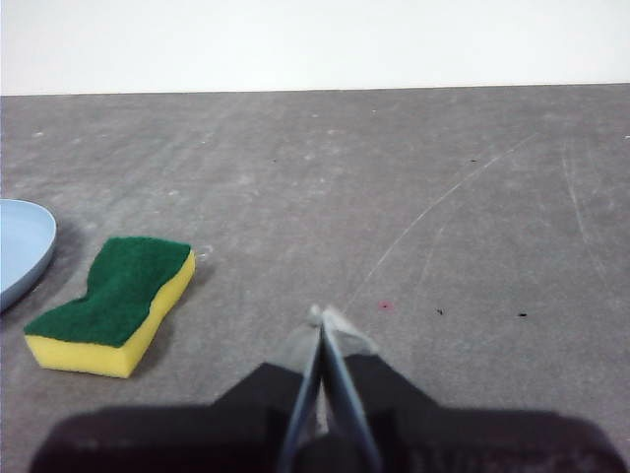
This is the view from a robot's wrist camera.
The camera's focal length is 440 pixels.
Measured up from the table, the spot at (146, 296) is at 1.2 inches.
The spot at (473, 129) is 0.0 inches above the table.
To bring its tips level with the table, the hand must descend 4.7 inches.
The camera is 8.5 inches above the table.
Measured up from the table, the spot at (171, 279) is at 1.0 inches.
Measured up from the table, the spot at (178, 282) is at 0.7 inches.
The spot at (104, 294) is 1.3 inches above the table.
